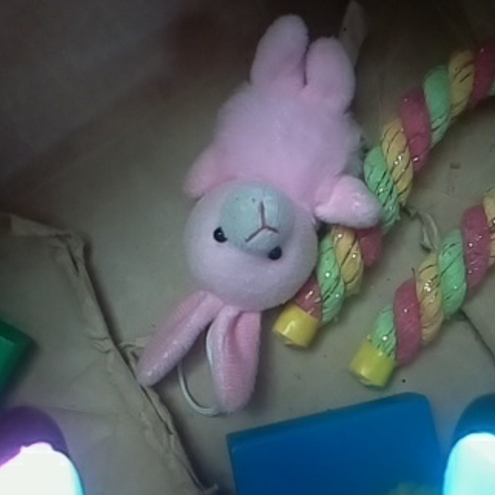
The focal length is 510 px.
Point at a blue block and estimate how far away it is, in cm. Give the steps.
Location: (309, 472)
Edge pixels: (238, 490), (436, 444)
Size in pixels = √((436 − 238)² + (490 − 444)²) = 203 px
Real size ≈ 6.0 cm
Depth = focal length × real size / size in pixels = 510 × 6.0 / 203 = 15.1 cm
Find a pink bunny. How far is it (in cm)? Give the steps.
Location: (278, 164)
Edge pixels: (206, 345), (351, 63)
Size in pixels = √((351 − 206)² + (345 − 63)²) = 317 px
Real size ≈ 9.0 cm
Depth = focal length × real size / size in pixels = 510 × 9.0 / 317 = 14.5 cm
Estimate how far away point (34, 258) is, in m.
0.16
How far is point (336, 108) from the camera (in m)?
0.14
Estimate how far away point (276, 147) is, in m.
0.14
